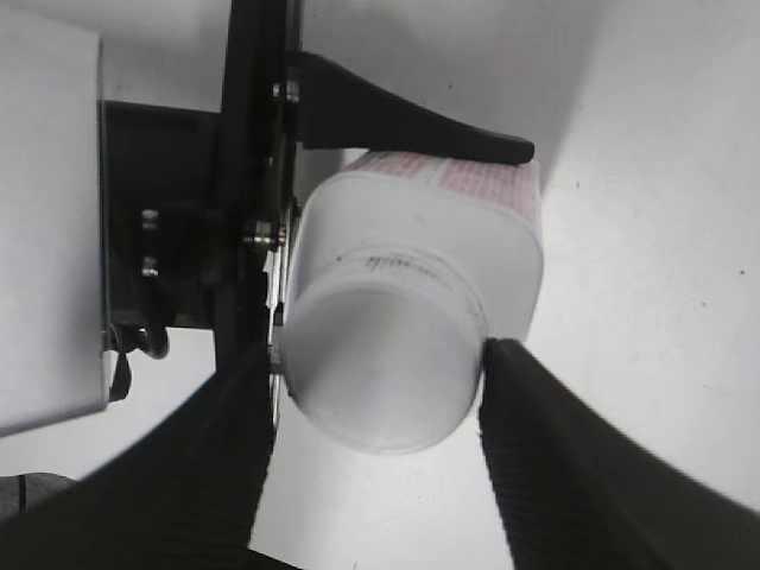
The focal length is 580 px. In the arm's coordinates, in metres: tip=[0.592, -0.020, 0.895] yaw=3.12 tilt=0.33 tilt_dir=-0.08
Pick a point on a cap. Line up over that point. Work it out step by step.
Cap: pixel (380, 369)
Spot straight below the gripper: (377, 384)
Error right in the picture: about 0.003 m
Error up in the picture: about 0.010 m
Picture right, in the arm's axes = (cos(yaw), sin(yaw)) = (cos(3.12), sin(3.12)) = (-1.000, 0.022)
Picture up, in the arm's axes = (-sin(yaw), cos(yaw)) = (-0.022, -1.000)
Move = error right * picture right + error up * picture up = 0.003 * (-1.000, 0.022) + 0.010 * (-0.022, -1.000) = (-0.003, -0.010) m
Target = tip + move = (0.592, -0.020) + (-0.003, -0.010) = (0.589, -0.030) m
Length of the move = sqrt((-0.003)^2 + (-0.010)^2) = 0.010 m
Lined up to begin with (within 0.02 m)? 0.010 < 0.02, so yes
